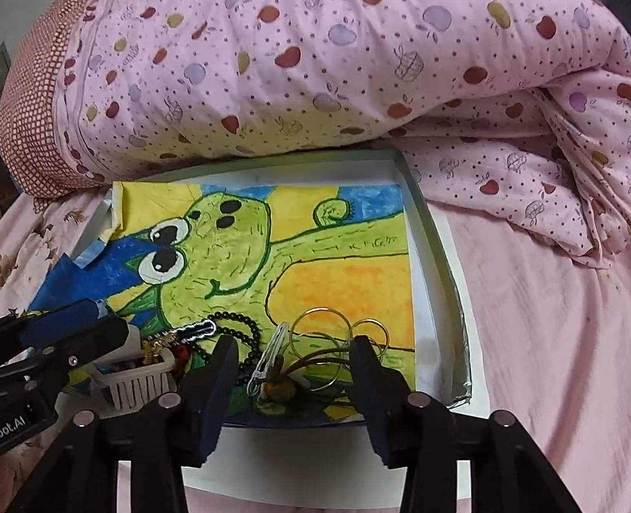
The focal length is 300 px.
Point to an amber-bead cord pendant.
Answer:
[279, 388]

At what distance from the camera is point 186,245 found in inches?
11.01

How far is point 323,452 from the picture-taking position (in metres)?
0.160

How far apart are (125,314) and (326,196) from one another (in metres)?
0.228

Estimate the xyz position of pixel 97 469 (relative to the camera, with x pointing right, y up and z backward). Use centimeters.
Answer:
(-5.3, -5.3, -4.5)

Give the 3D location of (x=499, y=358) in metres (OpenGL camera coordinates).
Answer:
(0.139, -0.074, -0.185)

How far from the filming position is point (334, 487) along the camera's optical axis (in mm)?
144

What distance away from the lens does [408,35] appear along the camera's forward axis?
150 mm

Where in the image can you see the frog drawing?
[250,259]

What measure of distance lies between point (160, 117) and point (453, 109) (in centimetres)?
27.9

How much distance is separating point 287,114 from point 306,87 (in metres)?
0.030

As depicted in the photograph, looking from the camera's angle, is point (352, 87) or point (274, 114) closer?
point (352, 87)

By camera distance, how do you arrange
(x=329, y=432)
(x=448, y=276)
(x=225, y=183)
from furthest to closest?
(x=225, y=183) → (x=448, y=276) → (x=329, y=432)

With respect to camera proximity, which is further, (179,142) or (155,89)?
(179,142)

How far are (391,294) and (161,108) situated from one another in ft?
0.835

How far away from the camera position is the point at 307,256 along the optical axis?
25.8 cm

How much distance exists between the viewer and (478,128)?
25.5 cm

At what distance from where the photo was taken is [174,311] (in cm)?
23.3

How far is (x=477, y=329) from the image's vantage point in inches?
8.04
